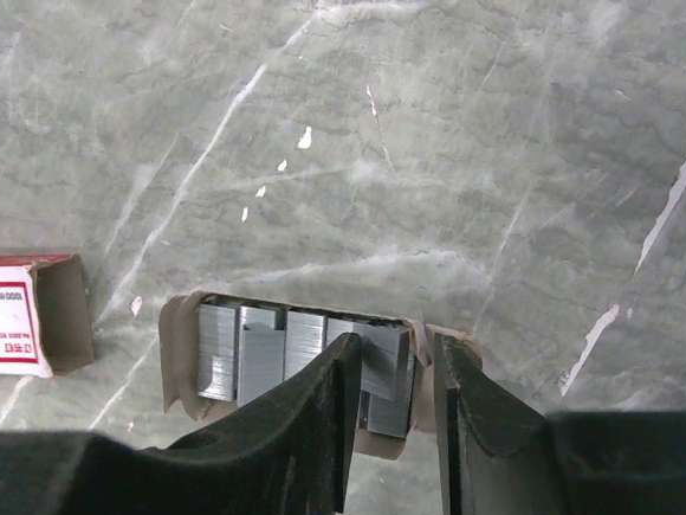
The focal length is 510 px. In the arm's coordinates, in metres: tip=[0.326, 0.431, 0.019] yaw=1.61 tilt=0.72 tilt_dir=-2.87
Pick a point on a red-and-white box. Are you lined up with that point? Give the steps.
Red-and-white box: at (18, 332)
Where the gripper would land if lowered vertically: (397, 344)
Error right in the picture ≈ -0.123 m
Error up in the picture ≈ 0.001 m
Picture right, in the arm's axes = (cos(yaw), sin(yaw)) = (cos(1.61), sin(1.61)) = (-0.039, 0.999)
Picture up, in the arm's axes = (-sin(yaw), cos(yaw)) = (-0.999, -0.039)
Move = error right * picture right + error up * picture up = -0.123 * (-0.039, 0.999) + 0.001 * (-0.999, -0.039) = (0.004, -0.123) m
Goal = tip + move = (0.326, 0.431) + (0.004, -0.123) = (0.330, 0.308) m
Length of the move = sqrt(0.004^2 + (-0.123)^2) = 0.123 m
Lined up (within 0.02 m)? 0.123 >= 0.02, so no
